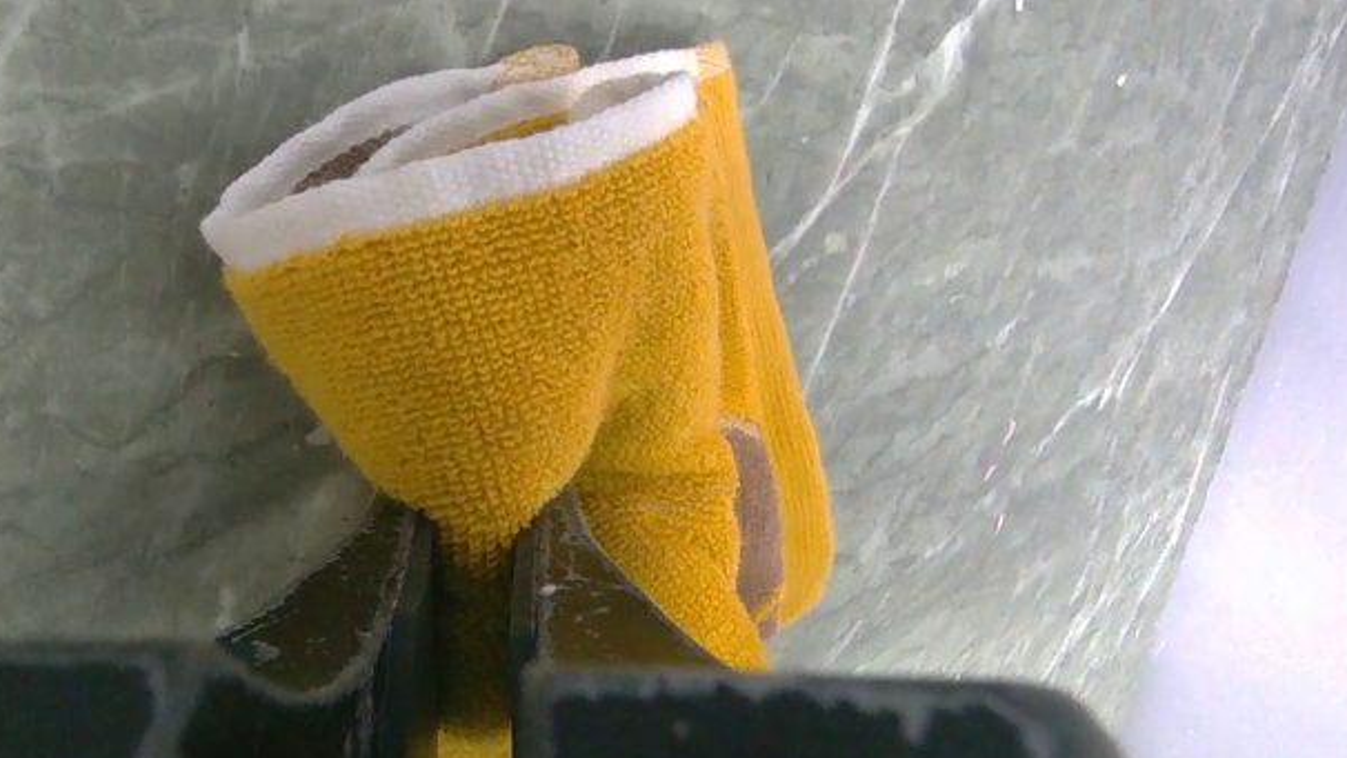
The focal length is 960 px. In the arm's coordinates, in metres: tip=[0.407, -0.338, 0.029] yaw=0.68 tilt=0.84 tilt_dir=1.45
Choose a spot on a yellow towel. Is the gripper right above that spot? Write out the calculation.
Yellow towel: pixel (485, 243)
Spot straight below the gripper: (419, 427)
Error right in the image: about -0.019 m, after correcting for the viewing angle (in raw pixels, the point is right of the landing spot)
Error up in the image: about 0.044 m
Image right, in the arm's axes = (cos(yaw), sin(yaw)) = (cos(0.68), sin(0.68)) = (0.778, 0.629)
Image up, in the arm's axes = (-sin(yaw), cos(yaw)) = (-0.629, 0.778)
Move = error right * image right + error up * image up = -0.019 * (0.778, 0.629) + 0.044 * (-0.629, 0.778) = (-0.042, 0.022) m
Target = tip + move = (0.407, -0.338) + (-0.042, 0.022) = (0.365, -0.316) m
Distance to move = sqrt((-0.042)^2 + 0.022^2) = 0.047 m
Lined up (within 0.02 m)? 0.047 >= 0.02, so no
